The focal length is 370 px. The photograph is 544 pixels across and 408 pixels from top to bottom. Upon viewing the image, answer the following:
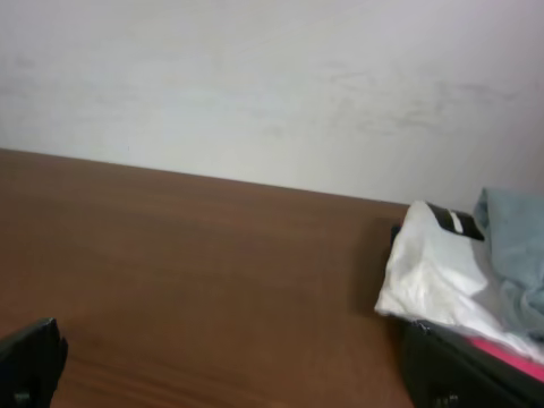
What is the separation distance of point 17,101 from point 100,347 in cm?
55.2

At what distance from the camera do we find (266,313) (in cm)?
37.9

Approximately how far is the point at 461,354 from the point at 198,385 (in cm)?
27.0

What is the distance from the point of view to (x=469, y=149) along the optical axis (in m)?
0.569

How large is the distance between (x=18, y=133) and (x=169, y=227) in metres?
0.425

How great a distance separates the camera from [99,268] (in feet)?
1.342

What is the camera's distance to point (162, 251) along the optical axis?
44.9 cm

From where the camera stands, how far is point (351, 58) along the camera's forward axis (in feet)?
1.739

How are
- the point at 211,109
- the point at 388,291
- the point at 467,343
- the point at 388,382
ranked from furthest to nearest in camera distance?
the point at 211,109 > the point at 388,291 > the point at 388,382 > the point at 467,343

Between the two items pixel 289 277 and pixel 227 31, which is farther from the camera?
pixel 227 31

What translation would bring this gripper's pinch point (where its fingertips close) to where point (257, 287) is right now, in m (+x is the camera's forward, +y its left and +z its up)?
(0.316, 0.006, -0.058)

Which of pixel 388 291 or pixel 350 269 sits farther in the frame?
pixel 350 269

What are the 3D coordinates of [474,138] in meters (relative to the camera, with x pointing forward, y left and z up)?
(0.561, -0.290, 0.094)

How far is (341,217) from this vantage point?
0.567 meters

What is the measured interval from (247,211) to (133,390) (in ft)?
1.022

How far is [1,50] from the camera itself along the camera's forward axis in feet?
1.937

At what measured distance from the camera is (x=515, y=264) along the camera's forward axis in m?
0.339

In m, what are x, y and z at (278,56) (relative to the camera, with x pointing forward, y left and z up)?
(0.541, -0.008, 0.217)

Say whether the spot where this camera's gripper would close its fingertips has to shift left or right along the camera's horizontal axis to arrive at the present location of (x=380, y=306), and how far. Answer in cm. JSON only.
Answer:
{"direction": "right", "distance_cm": 11.0}

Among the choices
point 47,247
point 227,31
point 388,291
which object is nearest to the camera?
point 388,291

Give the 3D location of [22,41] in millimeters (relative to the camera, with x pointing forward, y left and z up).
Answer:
(579, 425, 278)

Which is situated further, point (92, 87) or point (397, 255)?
point (92, 87)

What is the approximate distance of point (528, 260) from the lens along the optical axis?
0.336 metres

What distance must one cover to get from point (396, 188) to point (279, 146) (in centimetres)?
19.9

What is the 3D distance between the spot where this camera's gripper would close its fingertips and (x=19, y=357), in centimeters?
4.8

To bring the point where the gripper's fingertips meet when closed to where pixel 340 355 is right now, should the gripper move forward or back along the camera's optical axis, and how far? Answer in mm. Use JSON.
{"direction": "forward", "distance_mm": 248}

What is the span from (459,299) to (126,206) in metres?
0.437
